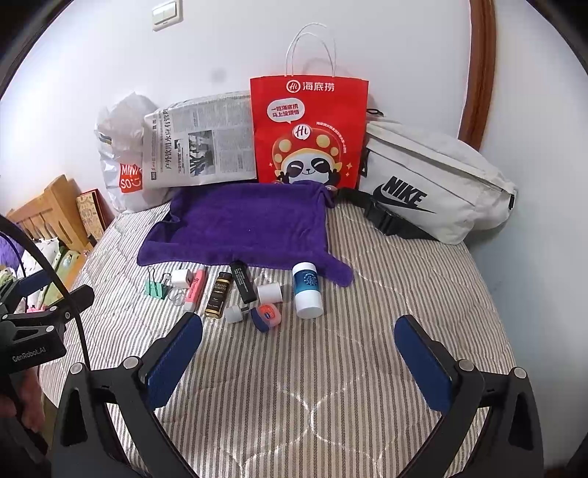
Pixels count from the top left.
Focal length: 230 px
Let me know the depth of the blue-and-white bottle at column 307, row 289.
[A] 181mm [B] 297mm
[B] 297mm
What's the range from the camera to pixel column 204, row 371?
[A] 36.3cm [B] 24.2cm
[B] 24.2cm
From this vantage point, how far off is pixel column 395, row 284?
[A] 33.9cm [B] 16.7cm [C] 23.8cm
[A] 33.9cm
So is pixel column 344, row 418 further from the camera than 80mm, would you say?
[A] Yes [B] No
[A] Yes
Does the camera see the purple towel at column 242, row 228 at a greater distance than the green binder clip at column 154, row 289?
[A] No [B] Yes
[B] Yes
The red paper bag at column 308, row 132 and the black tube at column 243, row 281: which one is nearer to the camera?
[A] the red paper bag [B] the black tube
[B] the black tube
